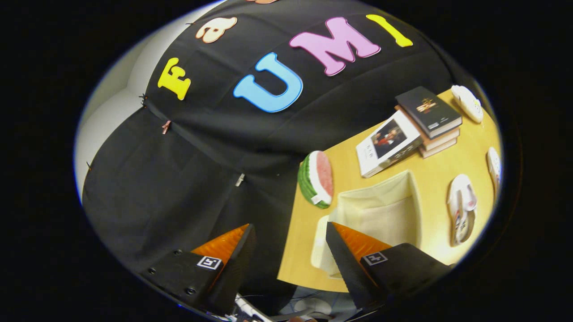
From the box at 384,209 to the surface at 251,84 it is 83.3 centimeters.
The camera sees the box at 384,209 at a depth of 38.5 centimeters.
From where the picture was taken, the surface at 251,84 is about 60.7 centimeters away.
The nearer to the camera, of the surface at 345,169 and the surface at 236,182, is the surface at 345,169.
The distance from the camera to the surface at 247,129 is 82.3 centimeters.
The depth of the surface at 294,163 minus the depth of the surface at 258,79 comes out to 44.1 centimeters.
